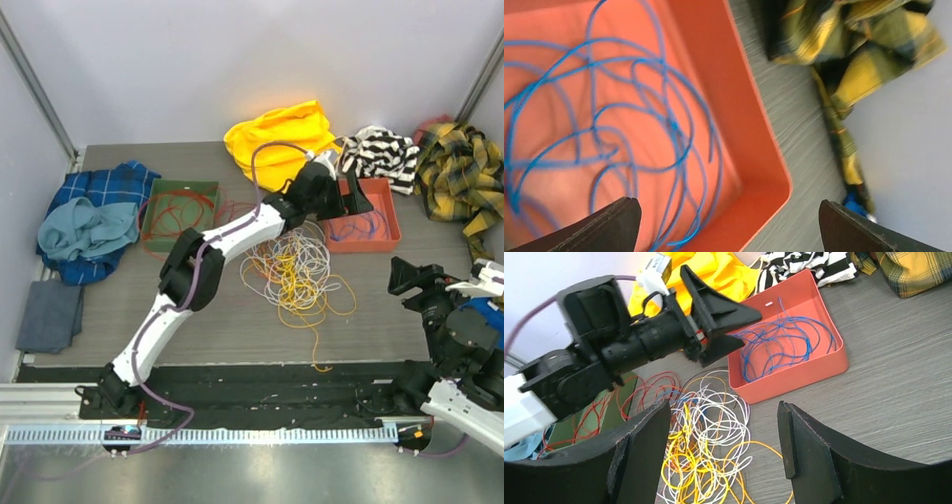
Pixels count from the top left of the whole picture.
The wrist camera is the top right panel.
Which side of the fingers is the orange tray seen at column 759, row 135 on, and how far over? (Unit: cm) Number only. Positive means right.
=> +2.4
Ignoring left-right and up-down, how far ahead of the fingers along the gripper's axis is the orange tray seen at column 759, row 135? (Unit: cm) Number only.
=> 10.7
